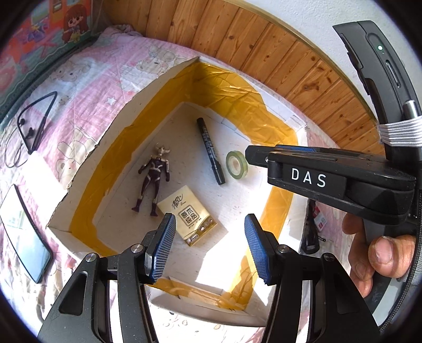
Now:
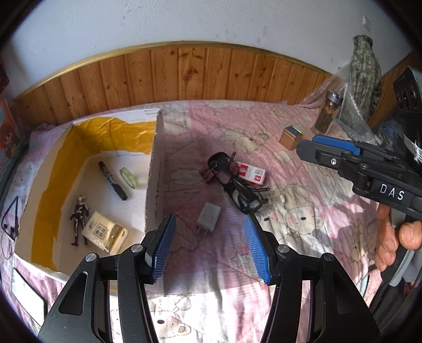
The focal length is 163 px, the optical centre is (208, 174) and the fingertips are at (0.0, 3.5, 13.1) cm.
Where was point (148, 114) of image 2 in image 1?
[293, 120]
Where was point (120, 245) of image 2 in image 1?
[203, 241]
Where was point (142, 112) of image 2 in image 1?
[289, 113]
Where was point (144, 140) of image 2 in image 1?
[263, 133]
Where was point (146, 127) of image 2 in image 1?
[278, 126]
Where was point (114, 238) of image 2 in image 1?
[203, 230]
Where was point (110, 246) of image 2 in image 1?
[195, 239]
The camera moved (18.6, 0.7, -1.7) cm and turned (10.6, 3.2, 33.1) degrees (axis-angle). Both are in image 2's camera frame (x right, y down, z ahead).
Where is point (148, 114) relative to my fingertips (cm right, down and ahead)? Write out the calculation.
Match in image 1: (293, 120)
Lens distortion: too large to triangulate
Depth by eye ≈ 28.5 cm
Right of the camera ≈ -11.6 cm
Down from the camera ≈ -11.7 cm
Offset = (right, down, depth) - fingertips = (-11.6, -11.7, 28.5) - (0.0, 3.5, 13.1) = (-11.6, -15.2, 15.4) cm
Would the fingertips close on that exact spot? no
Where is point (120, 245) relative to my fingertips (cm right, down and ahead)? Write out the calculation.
Match in image 1: (203, 241)
Lens distortion: too large to triangulate
Depth by eye ≈ 22.2 cm
Right of the camera ≈ -14.6 cm
Down from the camera ≈ 11.7 cm
Offset = (right, down, depth) - fingertips = (-14.6, 11.7, 22.2) - (0.0, 3.5, 13.1) = (-14.6, 8.2, 9.1) cm
Would the fingertips close on that exact spot? no
